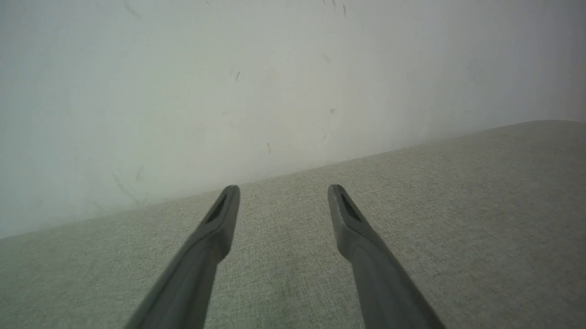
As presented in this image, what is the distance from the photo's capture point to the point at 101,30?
0.267m

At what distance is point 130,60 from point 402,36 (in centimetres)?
41.5

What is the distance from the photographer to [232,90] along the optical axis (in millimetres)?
344

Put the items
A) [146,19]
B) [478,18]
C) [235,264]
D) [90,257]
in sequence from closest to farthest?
[235,264] → [90,257] → [146,19] → [478,18]

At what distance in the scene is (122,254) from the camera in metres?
0.214

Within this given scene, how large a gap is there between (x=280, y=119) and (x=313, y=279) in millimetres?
280

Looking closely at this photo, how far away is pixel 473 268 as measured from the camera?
0.132m

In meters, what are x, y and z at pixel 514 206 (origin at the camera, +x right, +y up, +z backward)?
(0.172, -0.038, -0.166)

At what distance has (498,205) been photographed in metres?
0.171

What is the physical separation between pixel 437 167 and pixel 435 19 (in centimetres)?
29.5

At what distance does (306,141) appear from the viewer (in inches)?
16.26

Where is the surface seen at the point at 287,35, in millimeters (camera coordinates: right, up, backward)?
(-6, 182, -336)

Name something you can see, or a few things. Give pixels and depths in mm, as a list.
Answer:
- pale wall (228, 91): 343 mm

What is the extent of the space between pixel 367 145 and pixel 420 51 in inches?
7.45

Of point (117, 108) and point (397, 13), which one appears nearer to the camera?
point (117, 108)

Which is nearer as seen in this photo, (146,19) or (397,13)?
(146,19)

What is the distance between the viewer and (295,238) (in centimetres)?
18.5

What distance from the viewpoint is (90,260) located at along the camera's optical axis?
0.213 meters
